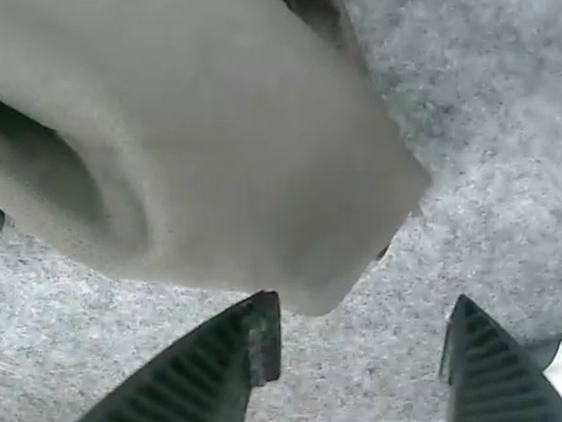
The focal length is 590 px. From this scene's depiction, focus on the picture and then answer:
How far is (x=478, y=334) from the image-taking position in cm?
11.5

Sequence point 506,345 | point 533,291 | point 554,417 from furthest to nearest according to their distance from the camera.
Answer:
1. point 533,291
2. point 506,345
3. point 554,417

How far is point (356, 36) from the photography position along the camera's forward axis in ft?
0.528

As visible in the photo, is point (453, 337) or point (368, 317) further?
point (368, 317)

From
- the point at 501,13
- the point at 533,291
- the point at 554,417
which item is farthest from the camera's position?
the point at 533,291

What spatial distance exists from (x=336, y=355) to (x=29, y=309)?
11.6 cm

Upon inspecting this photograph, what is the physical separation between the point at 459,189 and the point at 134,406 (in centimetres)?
12.2

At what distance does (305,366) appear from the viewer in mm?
227

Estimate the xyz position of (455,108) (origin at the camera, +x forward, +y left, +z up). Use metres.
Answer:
(0.168, -0.050, 0.029)

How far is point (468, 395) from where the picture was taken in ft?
0.320

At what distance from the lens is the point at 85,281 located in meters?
0.217

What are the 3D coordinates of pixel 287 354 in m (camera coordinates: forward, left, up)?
(0.225, -0.003, -0.054)

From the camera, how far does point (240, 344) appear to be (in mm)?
117

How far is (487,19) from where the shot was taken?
0.155 m

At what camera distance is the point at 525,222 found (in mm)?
185

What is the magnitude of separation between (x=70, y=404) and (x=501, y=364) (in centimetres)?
20.2

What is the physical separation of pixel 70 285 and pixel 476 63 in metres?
0.157

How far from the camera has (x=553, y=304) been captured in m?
0.200

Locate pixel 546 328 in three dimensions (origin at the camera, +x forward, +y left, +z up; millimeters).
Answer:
(205, -93, -41)

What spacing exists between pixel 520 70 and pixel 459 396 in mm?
100

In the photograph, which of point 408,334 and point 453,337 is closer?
point 453,337

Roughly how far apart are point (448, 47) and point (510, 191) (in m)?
0.050

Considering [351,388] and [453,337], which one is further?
[351,388]
